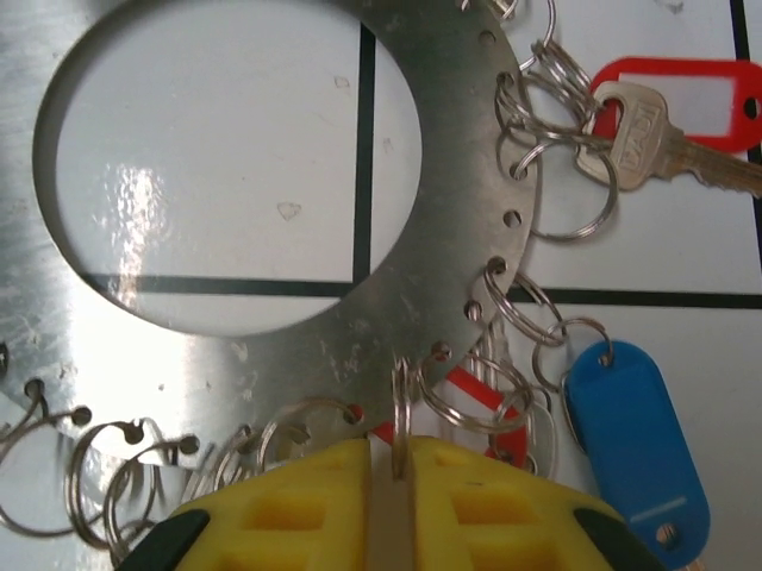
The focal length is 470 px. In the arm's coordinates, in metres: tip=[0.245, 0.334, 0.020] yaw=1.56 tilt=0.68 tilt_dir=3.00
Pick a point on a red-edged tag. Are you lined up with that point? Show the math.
Red-edged tag: pixel (716, 68)
Where the gripper would land, going straight down: (388, 460)
Gap right in the picture ≈ 0.088 m
Gap up in the picture ≈ 0.096 m
Picture right, in the arm's axes = (cos(yaw), sin(yaw)) = (cos(1.56), sin(1.56)) = (0.011, 1.000)
Picture up, in the arm's axes = (-sin(yaw), cos(yaw)) = (-1.000, 0.011)
Move = gap right × picture right + gap up × picture up = 0.088 × (0.011, 1.000) + 0.096 × (-1.000, 0.011) = (-0.095, 0.089) m
New position = tip + move = (0.245, 0.334) + (-0.095, 0.089) = (0.150, 0.423) m
Distance to move = √((-0.095)² + 0.089²) = 0.130 m
Lined up (within 0.02 m)? 0.130 ≥ 0.02, so no
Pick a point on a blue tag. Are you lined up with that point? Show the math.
Blue tag: pixel (623, 415)
Where the gripper would land, going straight down: (388, 460)
Gap right in the picture ≈ 0.052 m
Gap up in the picture ≈ 0.009 m
Picture right, in the arm's axes = (cos(yaw), sin(yaw)) = (cos(1.56), sin(1.56)) = (0.011, 1.000)
Picture up, in the arm's axes = (-sin(yaw), cos(yaw)) = (-1.000, 0.011)
Move = gap right × picture right + gap up × picture up = 0.052 × (0.011, 1.000) + 0.009 × (-1.000, 0.011) = (-0.008, 0.052) m
New position = tip + move = (0.245, 0.334) + (-0.008, 0.052) = (0.237, 0.386) m
Distance to move = √((-0.008)² + 0.052²) = 0.053 m
Lined up (within 0.02 m)? 0.053 ≥ 0.02, so no
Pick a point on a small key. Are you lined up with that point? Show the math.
Small key: pixel (649, 148)
Where the gripper would land, going straight down: (388, 460)
Gap right in the picture ≈ 0.067 m
Gap up in the picture ≈ 0.073 m
Picture right, in the arm's axes = (cos(yaw), sin(yaw)) = (cos(1.56), sin(1.56)) = (0.011, 1.000)
Picture up, in the arm's axes = (-sin(yaw), cos(yaw)) = (-1.000, 0.011)
Move = gap right × picture right + gap up × picture up = 0.067 × (0.011, 1.000) + 0.073 × (-1.000, 0.011) = (-0.072, 0.068) m
New position = tip + move = (0.245, 0.334) + (-0.072, 0.068) = (0.173, 0.402) m
Distance to move = √((-0.072)² + 0.068²) = 0.099 m
Lined up (within 0.02 m)? 0.099 ≥ 0.02, so no
